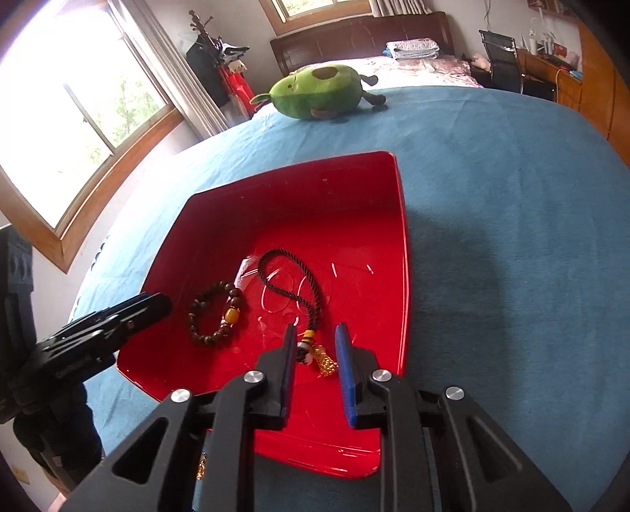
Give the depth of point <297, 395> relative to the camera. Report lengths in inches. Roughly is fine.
7
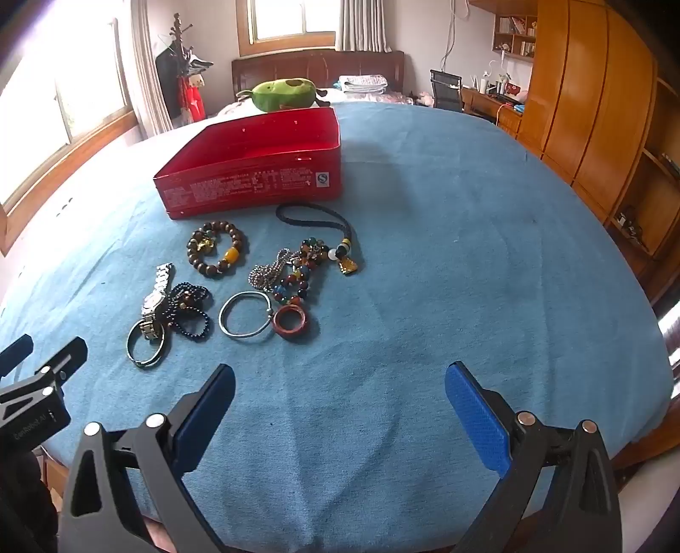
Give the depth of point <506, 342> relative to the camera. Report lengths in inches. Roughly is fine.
8
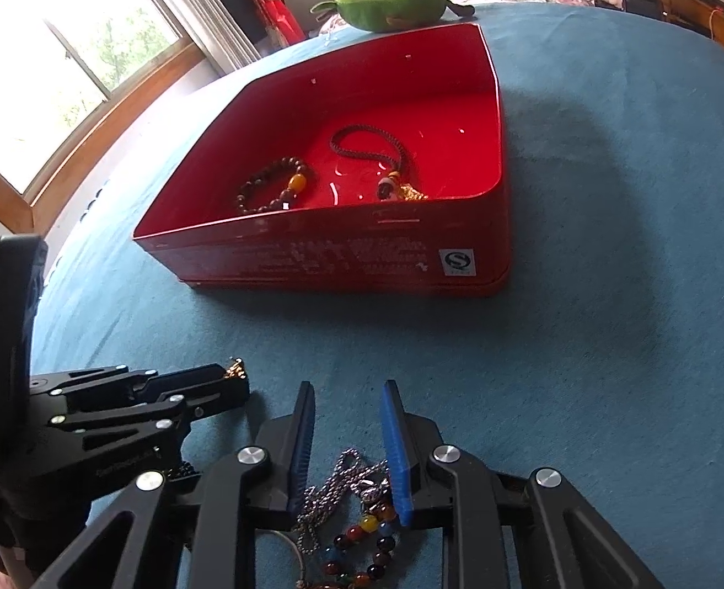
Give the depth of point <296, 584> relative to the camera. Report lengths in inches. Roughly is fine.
5
